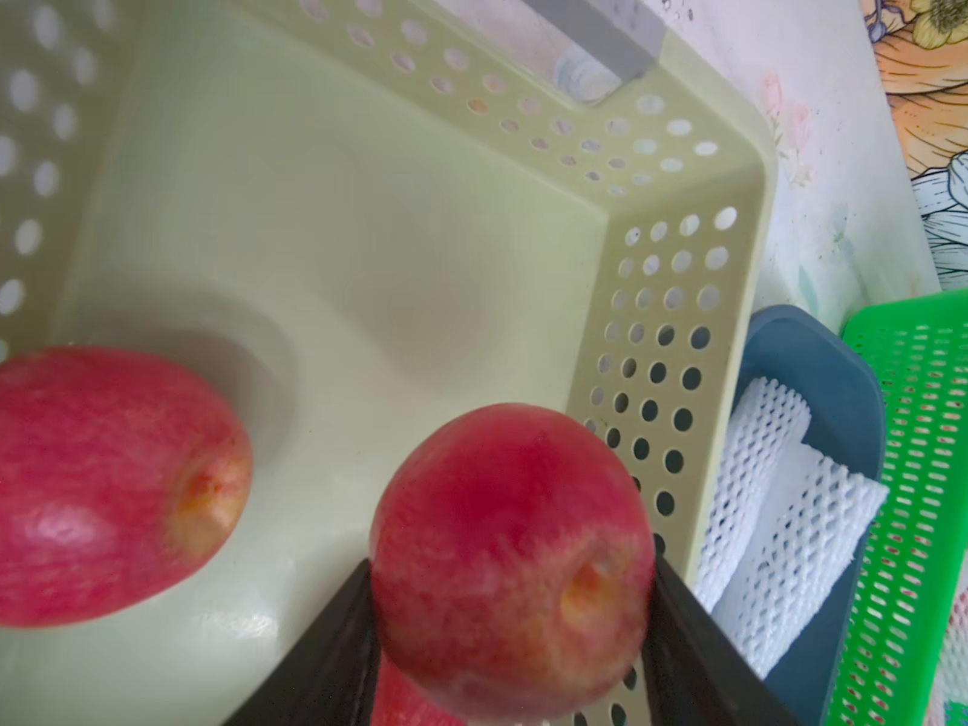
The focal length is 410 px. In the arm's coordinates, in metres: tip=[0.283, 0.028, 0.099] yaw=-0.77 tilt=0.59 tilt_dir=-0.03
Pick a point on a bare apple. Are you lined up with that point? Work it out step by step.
Bare apple: pixel (512, 503)
Where the gripper would land: (515, 581)
Gap right in the picture: about -0.009 m
Gap up in the picture: about 0.027 m
Picture right, in the arm's axes = (cos(yaw), sin(yaw)) = (cos(-0.77), sin(-0.77)) = (0.718, -0.696)
Picture up, in the arm's axes = (-sin(yaw), cos(yaw)) = (0.696, 0.718)
Move = gap right * picture right + gap up * picture up = -0.009 * (0.718, -0.696) + 0.027 * (0.696, 0.718) = (0.012, 0.026) m
Target = tip + move = (0.283, 0.028) + (0.012, 0.026) = (0.295, 0.054) m
Length of the move = sqrt(0.012^2 + 0.026^2) = 0.029 m
Lined up (within 0.02 m)? 0.029 >= 0.02, so no
